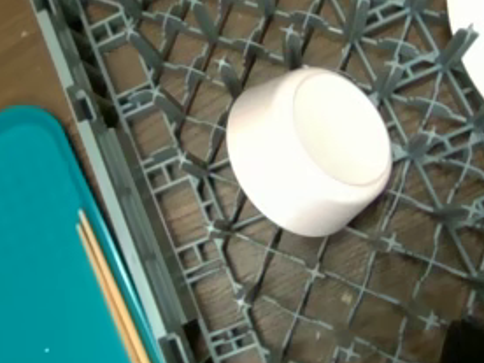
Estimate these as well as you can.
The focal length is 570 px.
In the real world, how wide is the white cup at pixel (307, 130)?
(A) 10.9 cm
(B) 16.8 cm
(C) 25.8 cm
(A)
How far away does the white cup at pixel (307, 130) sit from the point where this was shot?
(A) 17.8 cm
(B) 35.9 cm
(B)
